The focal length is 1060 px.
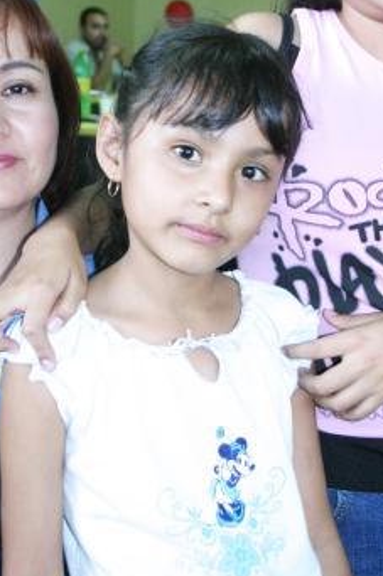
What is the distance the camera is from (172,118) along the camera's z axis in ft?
3.76

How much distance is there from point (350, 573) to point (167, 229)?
46 cm

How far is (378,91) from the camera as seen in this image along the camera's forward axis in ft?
4.27

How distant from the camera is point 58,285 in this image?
1123 mm

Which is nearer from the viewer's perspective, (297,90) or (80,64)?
(297,90)

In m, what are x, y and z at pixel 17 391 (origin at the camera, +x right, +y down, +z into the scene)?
(-0.18, 0.11, 1.09)

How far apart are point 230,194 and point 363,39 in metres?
0.34

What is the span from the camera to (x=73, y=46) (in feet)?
28.5

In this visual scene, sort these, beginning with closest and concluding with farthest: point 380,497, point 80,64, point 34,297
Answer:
point 34,297 < point 380,497 < point 80,64

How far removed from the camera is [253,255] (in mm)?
1324

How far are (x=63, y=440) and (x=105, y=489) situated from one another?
0.07 m

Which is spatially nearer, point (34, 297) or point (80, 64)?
point (34, 297)

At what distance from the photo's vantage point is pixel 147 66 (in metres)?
1.19

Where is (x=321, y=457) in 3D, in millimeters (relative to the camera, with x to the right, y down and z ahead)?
(154, 201, 1272)

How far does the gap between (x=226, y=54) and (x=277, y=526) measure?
1.70 ft

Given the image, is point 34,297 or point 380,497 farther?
point 380,497

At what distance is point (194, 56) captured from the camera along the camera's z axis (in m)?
1.16

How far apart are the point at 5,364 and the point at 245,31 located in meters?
0.50

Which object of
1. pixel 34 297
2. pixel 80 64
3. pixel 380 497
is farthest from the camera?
pixel 80 64

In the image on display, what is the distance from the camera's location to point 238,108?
45.1 inches

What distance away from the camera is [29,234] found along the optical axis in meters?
1.33

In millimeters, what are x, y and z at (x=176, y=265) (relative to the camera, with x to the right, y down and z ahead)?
(-16, -25, 1146)

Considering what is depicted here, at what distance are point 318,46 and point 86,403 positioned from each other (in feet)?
1.77
